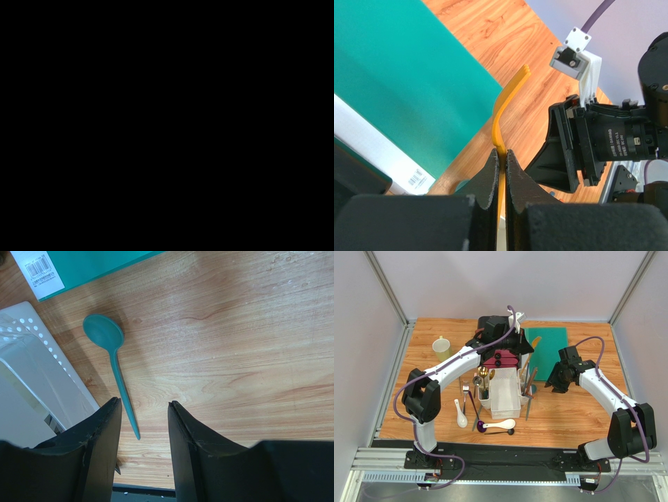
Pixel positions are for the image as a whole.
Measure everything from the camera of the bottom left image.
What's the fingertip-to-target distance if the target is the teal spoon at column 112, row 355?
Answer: roughly 4.1 in
